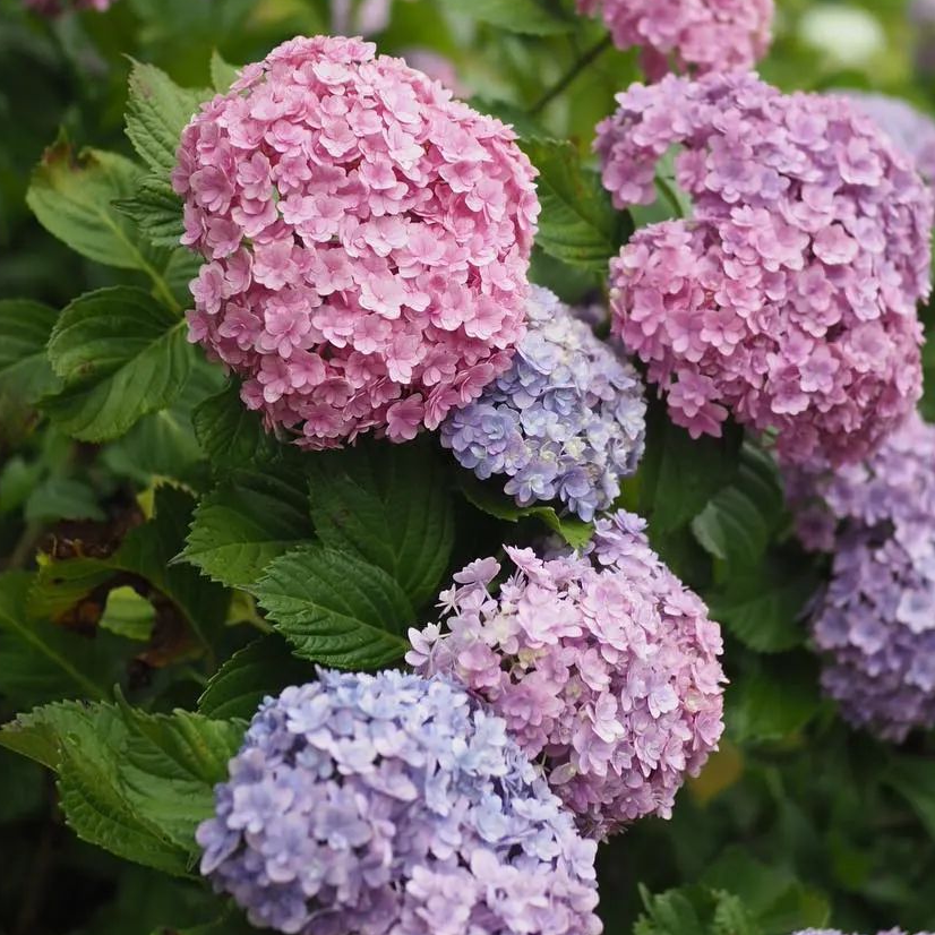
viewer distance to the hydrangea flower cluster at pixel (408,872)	883 mm
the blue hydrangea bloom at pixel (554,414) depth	1030 mm
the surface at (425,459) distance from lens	1054 mm
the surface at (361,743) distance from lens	892 mm
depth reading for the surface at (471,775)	915 mm
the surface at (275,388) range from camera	989 mm
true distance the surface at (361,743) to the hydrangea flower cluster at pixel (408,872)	52 mm
